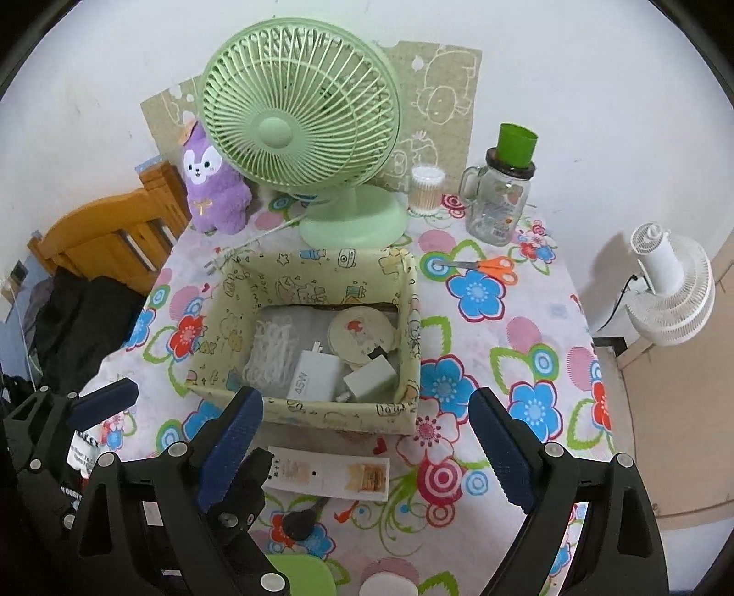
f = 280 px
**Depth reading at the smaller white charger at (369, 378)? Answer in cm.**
25.7

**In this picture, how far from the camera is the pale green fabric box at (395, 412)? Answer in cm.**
18.9

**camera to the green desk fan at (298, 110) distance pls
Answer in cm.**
18.8

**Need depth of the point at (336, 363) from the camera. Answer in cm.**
28.0

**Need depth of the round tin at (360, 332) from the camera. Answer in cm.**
31.5

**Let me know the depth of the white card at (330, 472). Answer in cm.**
23.4

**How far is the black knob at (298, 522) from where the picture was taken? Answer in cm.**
21.8

